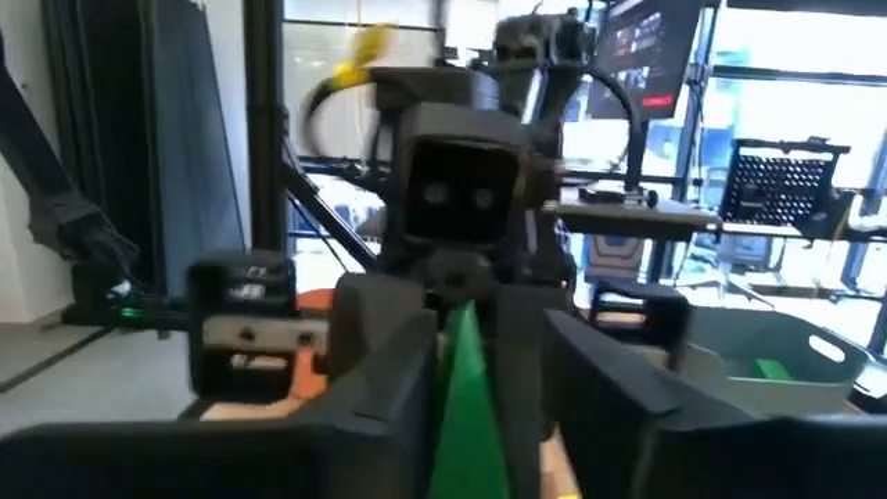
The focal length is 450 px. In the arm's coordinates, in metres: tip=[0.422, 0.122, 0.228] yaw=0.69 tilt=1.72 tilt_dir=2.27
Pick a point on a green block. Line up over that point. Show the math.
Green block: pixel (469, 476)
Where the gripper would land: (486, 426)
Offset right in the picture ~ -0.007 m
Offset up in the picture ~ -0.027 m
Picture right, in the arm's axes = (cos(yaw), sin(yaw)) = (cos(0.69), sin(0.69)) = (0.771, 0.637)
Picture up, in the arm's axes = (-sin(yaw), cos(yaw)) = (-0.637, 0.771)
Move = offset right * picture right + offset up * picture up = -0.007 * (0.771, 0.637) + (-0.027) * (-0.637, 0.771) = (0.012, -0.025) m
Goal = tip + move = (0.422, 0.122) + (0.012, -0.025) = (0.434, 0.097) m
Length of the move = sqrt(0.012**2 + (-0.025)**2) = 0.028 m
Lined up already (within 0.02 m)? 0.028 >= 0.02, so no
